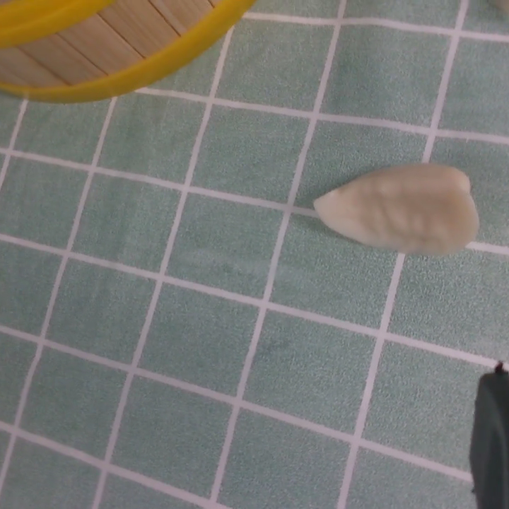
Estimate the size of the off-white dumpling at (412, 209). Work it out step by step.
Real span ≈ 5.9 cm
Edges: (314, 209), (476, 209)
Span in pixels = 476 − 314 = 162 px
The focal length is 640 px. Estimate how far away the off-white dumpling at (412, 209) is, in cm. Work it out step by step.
Distance = focal length × real span / span in pixels = 640 × 5.9 / 162 = 23.3 cm
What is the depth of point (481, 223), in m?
0.237
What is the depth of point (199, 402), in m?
0.260
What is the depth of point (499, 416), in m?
0.094
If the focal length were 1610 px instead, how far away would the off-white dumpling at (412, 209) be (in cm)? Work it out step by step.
Distance = focal length × real span / span in pixels = 1610 × 5.9 / 162 = 58.6 cm
